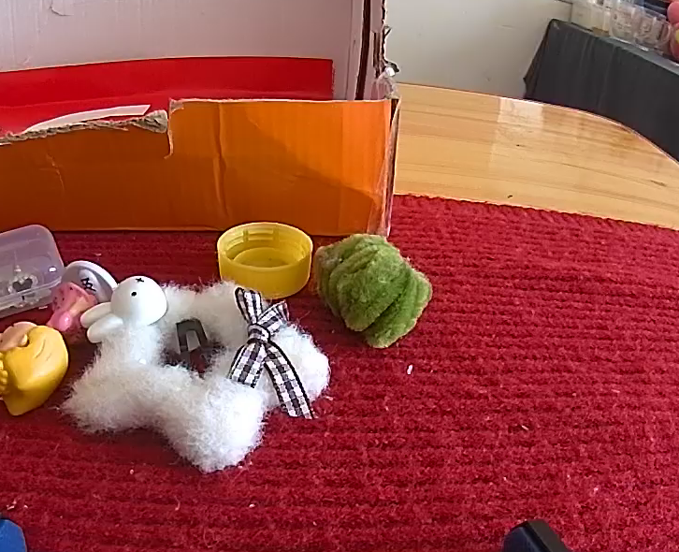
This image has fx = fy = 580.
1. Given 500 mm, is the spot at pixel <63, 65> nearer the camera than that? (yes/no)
yes
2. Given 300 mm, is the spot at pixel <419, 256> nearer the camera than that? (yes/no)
yes
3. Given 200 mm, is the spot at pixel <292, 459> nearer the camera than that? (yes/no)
yes
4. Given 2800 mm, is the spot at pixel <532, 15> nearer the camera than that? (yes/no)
yes
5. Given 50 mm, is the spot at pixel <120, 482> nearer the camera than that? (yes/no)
no
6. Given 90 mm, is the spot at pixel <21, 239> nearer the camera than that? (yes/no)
no
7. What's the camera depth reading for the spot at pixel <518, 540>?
Looks like 95 mm.
